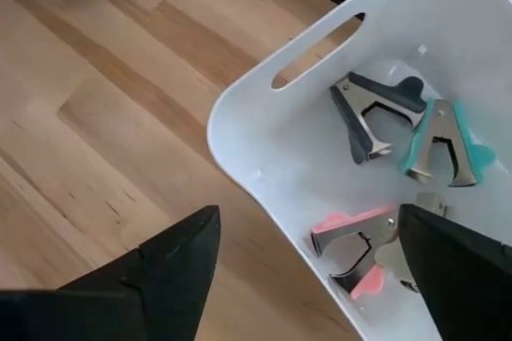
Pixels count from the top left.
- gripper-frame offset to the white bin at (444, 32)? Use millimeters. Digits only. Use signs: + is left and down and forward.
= (-73, -60, 84)
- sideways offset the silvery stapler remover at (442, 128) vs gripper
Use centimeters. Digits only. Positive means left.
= -8
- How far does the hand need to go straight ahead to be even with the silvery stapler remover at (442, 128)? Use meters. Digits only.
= 0.09
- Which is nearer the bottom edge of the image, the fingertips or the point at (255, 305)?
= the point at (255, 305)
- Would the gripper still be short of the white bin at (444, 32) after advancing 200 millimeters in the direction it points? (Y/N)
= N
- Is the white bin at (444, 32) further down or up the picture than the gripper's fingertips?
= up
